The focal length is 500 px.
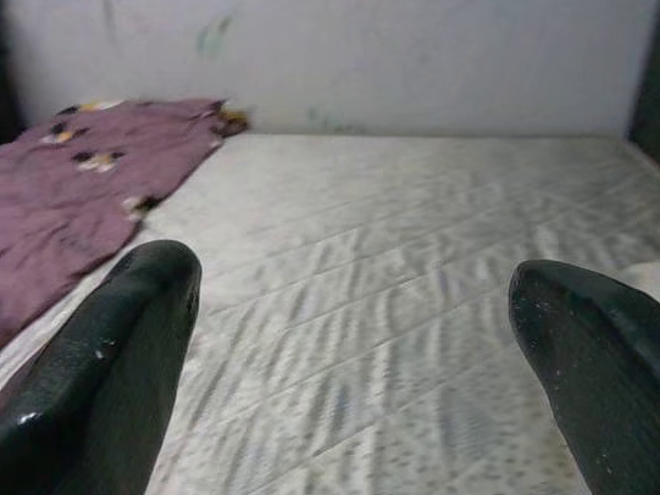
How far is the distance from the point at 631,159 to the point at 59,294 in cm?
122.3

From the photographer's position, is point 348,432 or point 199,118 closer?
point 348,432

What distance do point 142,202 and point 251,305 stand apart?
437mm

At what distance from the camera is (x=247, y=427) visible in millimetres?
561

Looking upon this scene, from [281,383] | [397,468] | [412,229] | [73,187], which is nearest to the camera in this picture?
[397,468]

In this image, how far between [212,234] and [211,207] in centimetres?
12.1

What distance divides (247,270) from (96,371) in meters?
0.79

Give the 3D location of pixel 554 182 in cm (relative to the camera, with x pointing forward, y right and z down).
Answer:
(108.4, 48.7, -14.2)

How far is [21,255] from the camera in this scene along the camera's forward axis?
0.87 metres

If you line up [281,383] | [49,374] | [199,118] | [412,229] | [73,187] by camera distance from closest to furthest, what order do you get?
[49,374] → [281,383] → [412,229] → [73,187] → [199,118]

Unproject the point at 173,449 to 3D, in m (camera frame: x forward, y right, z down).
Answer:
(0.539, -0.169, 0.218)

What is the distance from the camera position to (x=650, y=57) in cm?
115.8

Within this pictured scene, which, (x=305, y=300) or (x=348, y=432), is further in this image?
(x=305, y=300)

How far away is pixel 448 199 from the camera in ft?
3.41

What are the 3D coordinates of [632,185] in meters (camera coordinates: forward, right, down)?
(1.045, 0.634, -0.129)

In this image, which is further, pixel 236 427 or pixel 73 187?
pixel 73 187

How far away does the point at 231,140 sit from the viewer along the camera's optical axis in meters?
1.42

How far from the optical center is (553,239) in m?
0.89

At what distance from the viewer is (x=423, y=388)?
60.3 centimetres

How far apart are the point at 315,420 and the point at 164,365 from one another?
51.4 cm

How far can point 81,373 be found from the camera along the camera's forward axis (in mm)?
61

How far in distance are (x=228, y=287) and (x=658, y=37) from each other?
3.634ft

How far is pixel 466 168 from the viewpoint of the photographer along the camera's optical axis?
1.17 m
